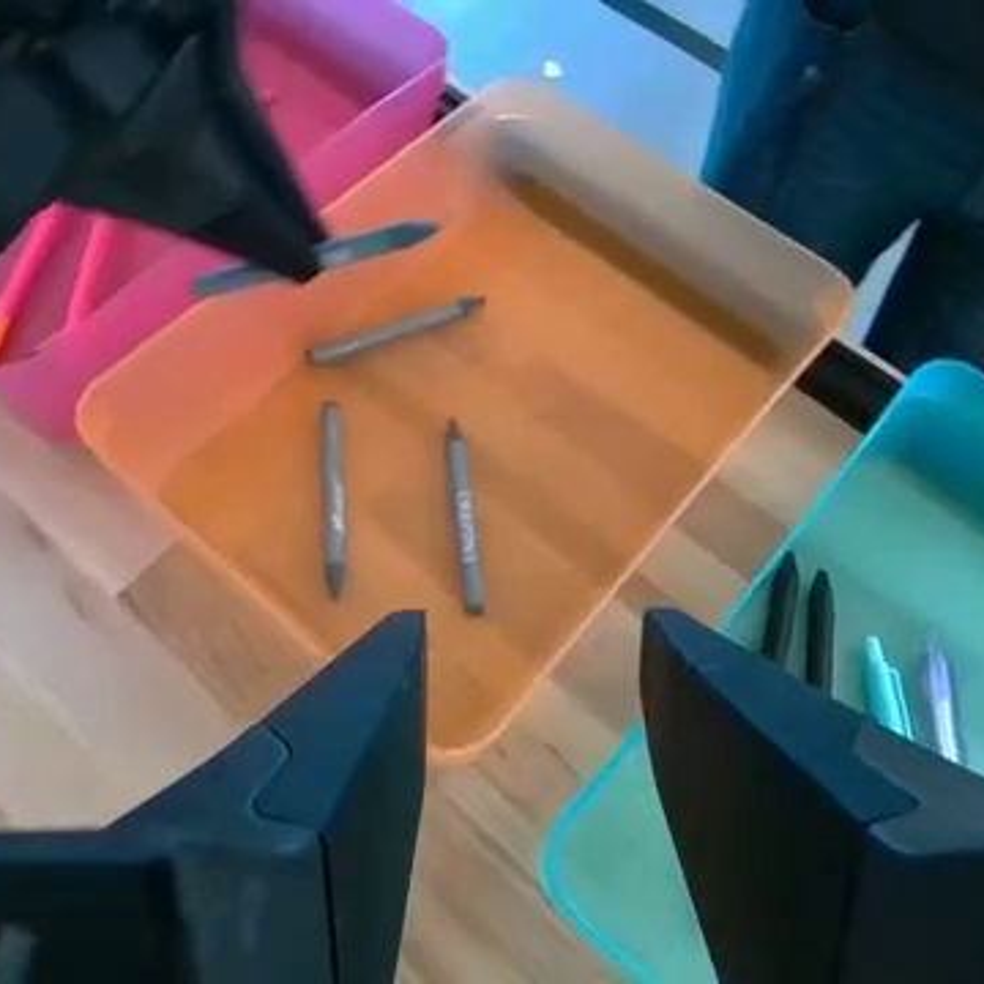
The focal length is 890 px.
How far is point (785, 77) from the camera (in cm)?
52.7
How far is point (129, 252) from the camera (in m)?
0.423
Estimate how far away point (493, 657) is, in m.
0.347
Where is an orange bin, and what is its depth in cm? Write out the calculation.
Pixel: (649, 329)
Edge pixels: (260, 601), (648, 156)
Apparent size = √((648 − 260)² + (601 − 156)²) = 590 px
Actual size ≈ 25.6 cm
Distance from the camera = focal length × actual size / apparent size = 890 × 25.6 / 590 = 38.6 cm
